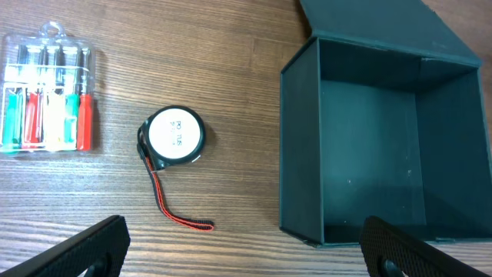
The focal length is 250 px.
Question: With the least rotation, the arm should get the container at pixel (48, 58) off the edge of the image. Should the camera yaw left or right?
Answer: Right

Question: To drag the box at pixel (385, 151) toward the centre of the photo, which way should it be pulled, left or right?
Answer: Left

